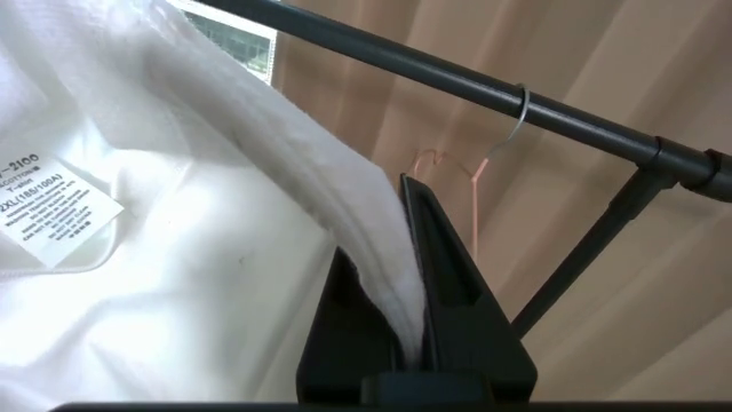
**Question:** Check the photo: how much farther is the point at (697, 370) than the point at (698, 96)?
**Answer:** 22.8 cm

**Question:** Work out how far the point at (422, 95) is from the point at (670, 319).
**Answer:** 58.5 cm

**Question:** How far away does the point at (670, 319) sit from the point where this was shot?
**Answer:** 63.7 cm

**Question:** Say the depth of the point at (649, 48).
**Answer:** 45.0 cm

**Question:** Now find how far the point at (697, 370) is from the point at (641, 38).
**Answer:** 64.2 cm

